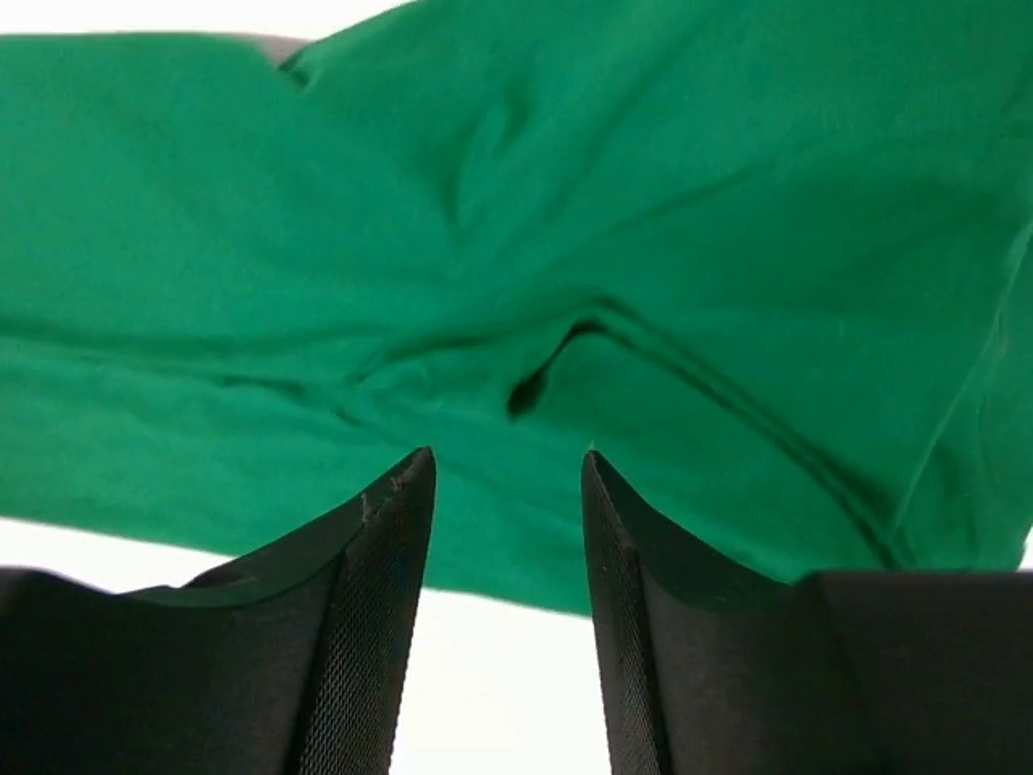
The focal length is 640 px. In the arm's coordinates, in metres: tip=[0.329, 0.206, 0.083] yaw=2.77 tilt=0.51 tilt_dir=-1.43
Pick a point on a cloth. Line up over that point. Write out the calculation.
Cloth: at (701, 241)
Going straight down, the gripper lands at: (566, 362)
Error right in the picture ≈ 0.038 m
Error up in the picture ≈ 0.041 m
Picture right, in the arm's axes = (cos(yaw), sin(yaw)) = (cos(2.77), sin(2.77)) = (-0.932, 0.363)
Picture up, in the arm's axes = (-sin(yaw), cos(yaw)) = (-0.363, -0.932)
Move = error right × picture right + error up × picture up = 0.038 × (-0.932, 0.363) + 0.041 × (-0.363, -0.932) = (-0.050, -0.024) m
New position = tip + move = (0.329, 0.206) + (-0.050, -0.024) = (0.279, 0.182) m
Distance to move = √((-0.050)² + (-0.024)²) = 0.055 m
Lined up before the move (within 0.02 m)? 0.055 ≥ 0.02, so no
